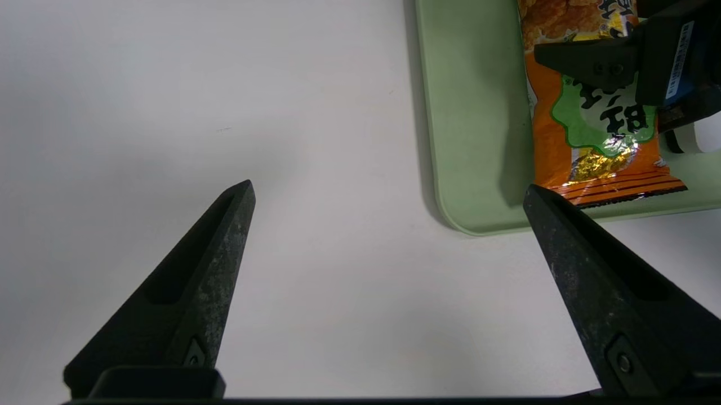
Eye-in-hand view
please estimate depth for the point at x=38, y=263
Reply in plain English.
=> The estimated depth of the point at x=38, y=263 from the camera is 22.7 cm.
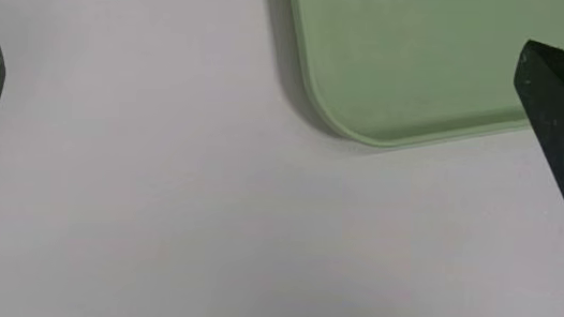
please estimate depth for the point at x=368, y=115
Reply in plain English.
=> The estimated depth of the point at x=368, y=115 from the camera is 29.9 cm.
